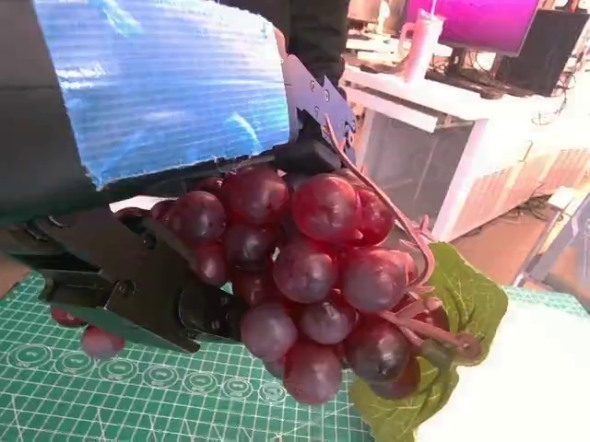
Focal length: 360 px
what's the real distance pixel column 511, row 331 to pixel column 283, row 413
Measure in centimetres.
About 25.3 centimetres.
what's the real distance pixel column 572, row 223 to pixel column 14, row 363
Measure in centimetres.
About 118.1 centimetres.
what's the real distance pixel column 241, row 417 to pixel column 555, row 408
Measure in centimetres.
About 25.7 centimetres.
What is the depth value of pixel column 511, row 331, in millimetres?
It's about 363 millimetres away.
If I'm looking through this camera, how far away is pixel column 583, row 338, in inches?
About 14.5 inches from the camera.
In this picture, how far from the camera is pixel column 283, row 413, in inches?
Pixel column 283, row 413 sits about 10.1 inches away.
